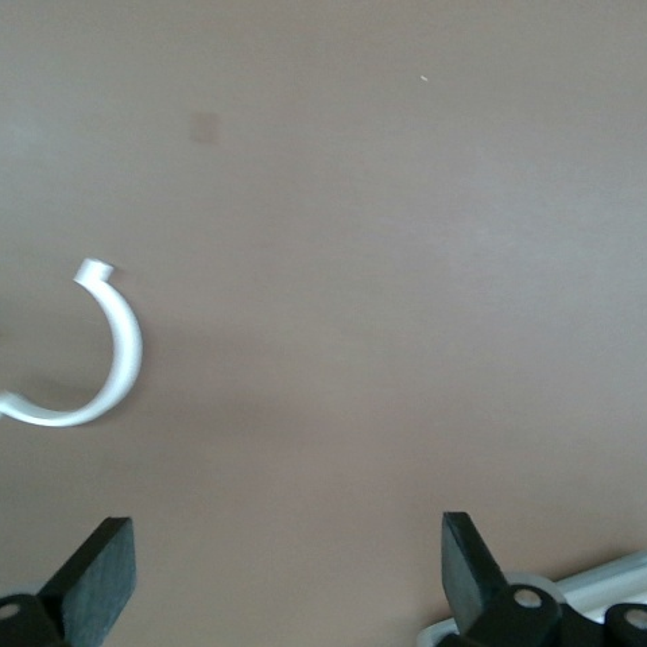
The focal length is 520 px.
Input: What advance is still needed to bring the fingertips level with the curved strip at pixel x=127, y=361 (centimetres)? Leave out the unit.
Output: 36.1
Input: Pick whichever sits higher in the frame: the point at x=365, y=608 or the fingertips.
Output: the fingertips
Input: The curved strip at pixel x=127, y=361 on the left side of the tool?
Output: yep
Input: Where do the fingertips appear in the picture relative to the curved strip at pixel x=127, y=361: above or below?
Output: below
